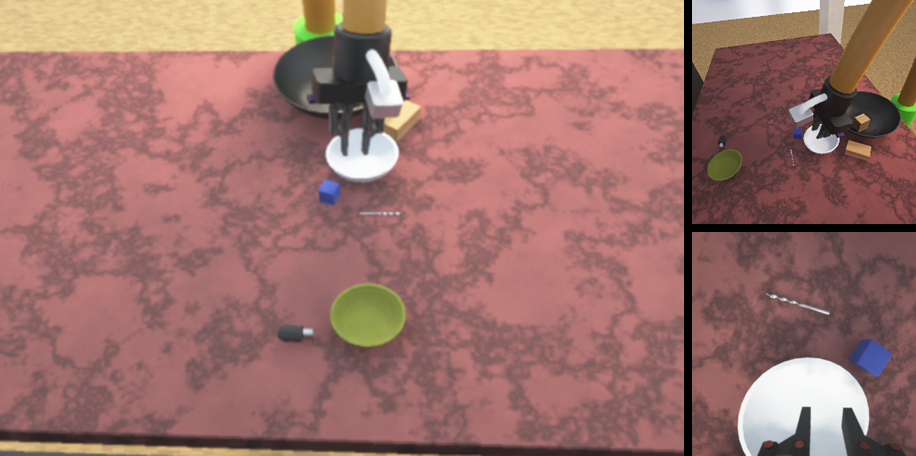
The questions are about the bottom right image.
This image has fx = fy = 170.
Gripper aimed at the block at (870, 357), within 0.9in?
Nope.
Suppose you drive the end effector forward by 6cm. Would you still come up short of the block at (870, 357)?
Nope.
